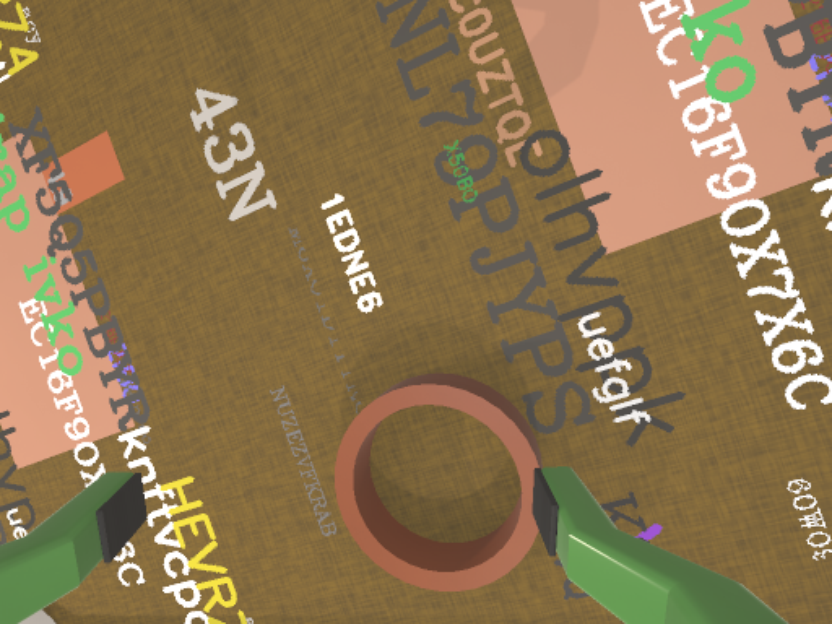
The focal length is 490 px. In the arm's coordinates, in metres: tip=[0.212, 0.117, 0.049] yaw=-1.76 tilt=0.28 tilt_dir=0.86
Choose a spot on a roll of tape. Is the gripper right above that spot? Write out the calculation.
Roll of tape: pixel (410, 546)
Going straight down, the gripper lands at: (418, 402)
Gap right in the picture ≈ -0.007 m
Gap up in the picture ≈ -0.074 m
Picture right, in the arm's axes = (cos(yaw), sin(yaw)) = (cos(-1.76), sin(-1.76)) = (-0.188, -0.982)
Picture up, in the arm's axes = (-sin(yaw), cos(yaw)) = (0.982, -0.188)
Move = gap right × picture right + gap up × picture up = -0.007 × (-0.188, -0.982) + (-0.074) × (0.982, -0.188) = (-0.071, 0.021) m
Target = tip + move = (0.212, 0.117) + (-0.071, 0.021) = (0.141, 0.138) m
Distance to move = √((-0.071)² + 0.021²) = 0.074 m
Lined up (within 0.02 m)? 0.074 ≥ 0.02, so no
